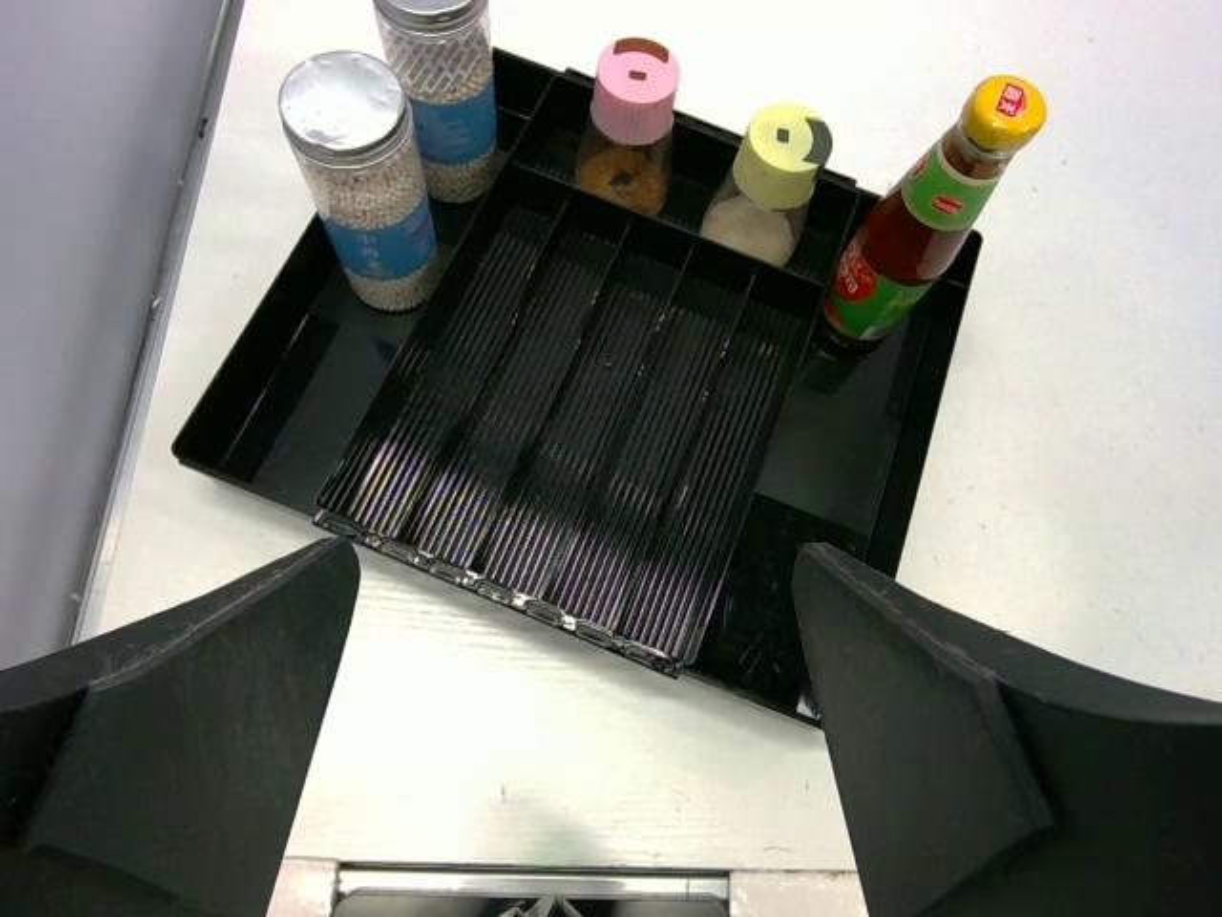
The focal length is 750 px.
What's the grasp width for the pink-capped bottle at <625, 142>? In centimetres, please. 4.7 cm
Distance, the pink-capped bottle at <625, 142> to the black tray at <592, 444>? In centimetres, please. 17.5 cm
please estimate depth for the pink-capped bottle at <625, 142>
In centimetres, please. 42.8 cm
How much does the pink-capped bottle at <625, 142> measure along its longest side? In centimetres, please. 9.4 cm
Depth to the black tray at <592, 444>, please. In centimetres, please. 44.1 cm
